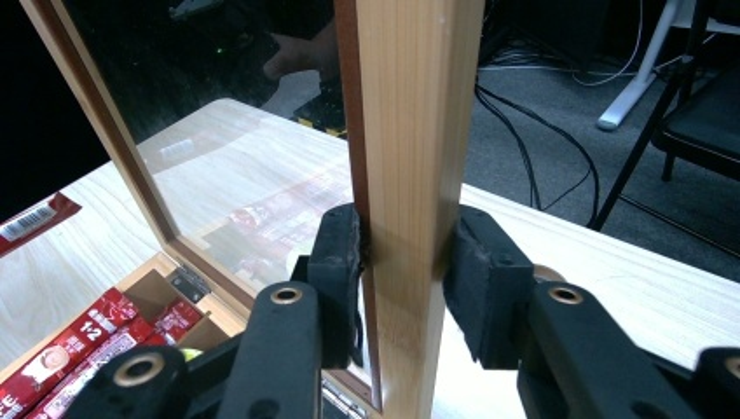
What is the depth value of pixel column 554, row 290? Round it.
Depth: 0.07 meters.
Depth estimate for pixel column 534, row 100, please. Round it.
It's roughly 1.64 meters from the lens.
Under 3 meters from the camera, pixel column 555, row 194? True or false?
true
Guess how far pixel column 376, row 96 is from the lens. Round it.
Roughly 0.07 meters from the viewpoint.
Answer this for the image: pixel column 562, row 313 closer to the camera than pixel column 702, row 93? True or false?
true
